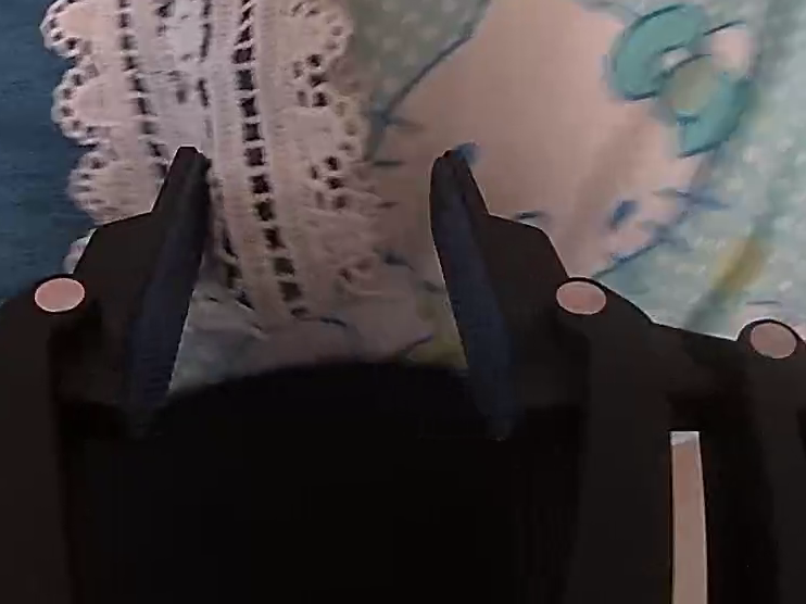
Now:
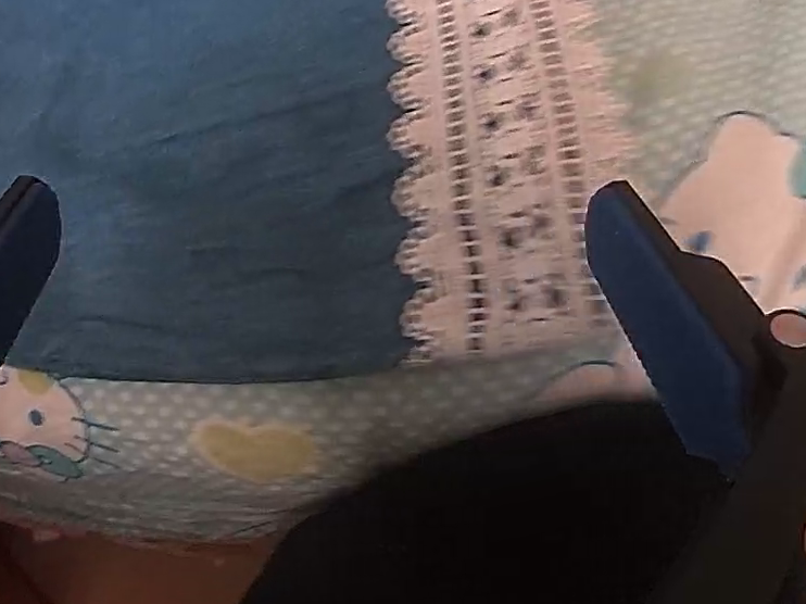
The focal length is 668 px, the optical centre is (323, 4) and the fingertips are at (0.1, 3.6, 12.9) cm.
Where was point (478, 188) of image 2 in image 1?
[143, 98]
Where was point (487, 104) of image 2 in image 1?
out of view
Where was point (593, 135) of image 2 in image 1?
[290, 18]
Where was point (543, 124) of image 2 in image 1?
[221, 2]
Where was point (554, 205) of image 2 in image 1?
[230, 122]
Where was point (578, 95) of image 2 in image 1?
out of view
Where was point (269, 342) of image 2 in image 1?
out of view
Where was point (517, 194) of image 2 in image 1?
[187, 108]
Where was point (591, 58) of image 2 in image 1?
out of view
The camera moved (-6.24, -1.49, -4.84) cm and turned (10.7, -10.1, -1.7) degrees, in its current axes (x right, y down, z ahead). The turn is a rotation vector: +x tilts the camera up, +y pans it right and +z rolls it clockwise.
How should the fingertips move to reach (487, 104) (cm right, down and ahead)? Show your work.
Same point in image 1: out of view, so can't triangulate
Estimated depth ≈ 19.6 cm
Right of the camera ≈ 5.0 cm
Down from the camera ≈ 3.0 cm
From the fingertips = (right, down, depth) - fingertips = (5.0, 3.0, 19.6) - (0.1, 3.6, 12.9) = (4.9, -0.6, 6.7) cm
Between the fingers? no
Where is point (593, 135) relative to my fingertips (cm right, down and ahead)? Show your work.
Same point in image 1: (290, 18)
Lens distortion: too large to triangulate
Estimated depth ≈ 17.3 cm
Right of the camera ≈ 7.5 cm
Down from the camera ≈ 3.7 cm
From the fingertips = (right, down, depth) - fingertips = (7.5, 3.7, 17.3) - (0.1, 3.6, 12.9) = (7.4, 0.1, 4.4) cm
Between the fingers? no
